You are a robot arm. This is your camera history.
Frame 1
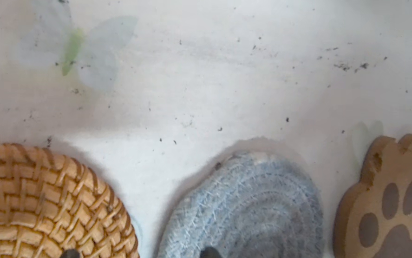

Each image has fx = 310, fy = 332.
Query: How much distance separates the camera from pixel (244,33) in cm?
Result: about 15.1 centimeters
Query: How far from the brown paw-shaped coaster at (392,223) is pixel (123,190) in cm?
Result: about 19.9 centimeters
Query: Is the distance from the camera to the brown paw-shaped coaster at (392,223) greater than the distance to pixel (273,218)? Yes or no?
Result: yes
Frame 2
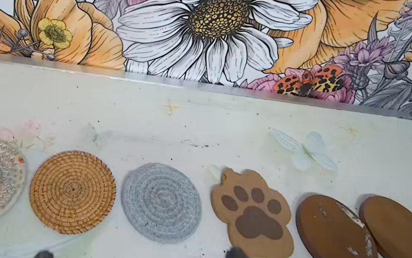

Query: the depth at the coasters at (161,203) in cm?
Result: about 42.5 centimeters
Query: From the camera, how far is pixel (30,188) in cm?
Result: about 36.6 centimeters
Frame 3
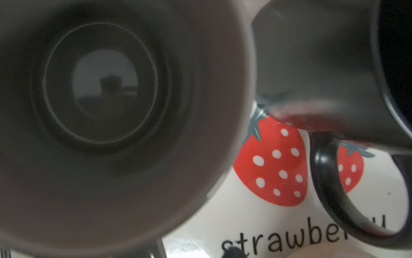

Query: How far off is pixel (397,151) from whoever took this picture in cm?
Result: about 12.9 centimeters
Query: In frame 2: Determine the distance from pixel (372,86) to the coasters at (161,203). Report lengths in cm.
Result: about 57.5 centimeters
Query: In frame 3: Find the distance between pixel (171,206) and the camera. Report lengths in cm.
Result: about 7.9 centimeters
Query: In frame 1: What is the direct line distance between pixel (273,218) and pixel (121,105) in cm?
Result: about 10.0 centimeters
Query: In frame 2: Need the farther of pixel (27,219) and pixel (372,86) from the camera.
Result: pixel (372,86)
